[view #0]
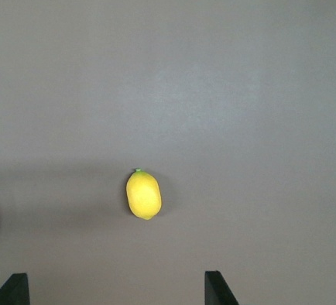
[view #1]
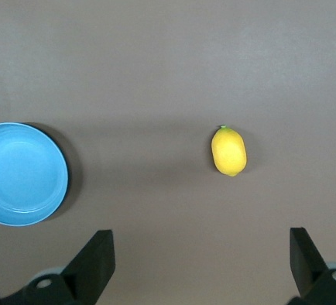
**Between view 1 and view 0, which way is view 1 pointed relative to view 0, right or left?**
left

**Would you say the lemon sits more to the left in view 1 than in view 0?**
no

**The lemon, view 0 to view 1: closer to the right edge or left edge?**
right edge

